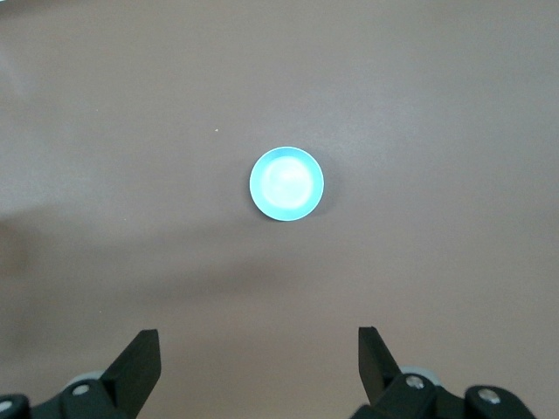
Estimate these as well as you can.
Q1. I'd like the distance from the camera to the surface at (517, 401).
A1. It's roughly 9.4cm from the lens.

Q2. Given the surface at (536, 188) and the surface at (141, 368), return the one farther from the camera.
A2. I think the surface at (536, 188).

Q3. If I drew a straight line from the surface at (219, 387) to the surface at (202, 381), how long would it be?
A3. The distance is about 3.5cm.

